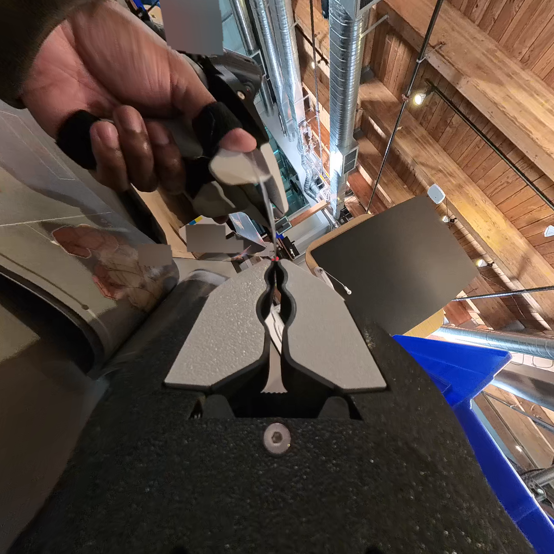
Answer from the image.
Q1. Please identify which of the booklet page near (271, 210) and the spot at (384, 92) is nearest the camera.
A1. The booklet page near (271, 210)

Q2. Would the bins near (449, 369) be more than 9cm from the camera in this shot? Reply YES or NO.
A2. YES

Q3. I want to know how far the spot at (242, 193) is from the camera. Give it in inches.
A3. 7.9in

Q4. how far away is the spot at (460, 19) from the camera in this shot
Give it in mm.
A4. 2164mm

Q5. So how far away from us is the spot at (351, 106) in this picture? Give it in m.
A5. 3.314m

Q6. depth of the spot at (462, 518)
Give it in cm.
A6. 4.0cm

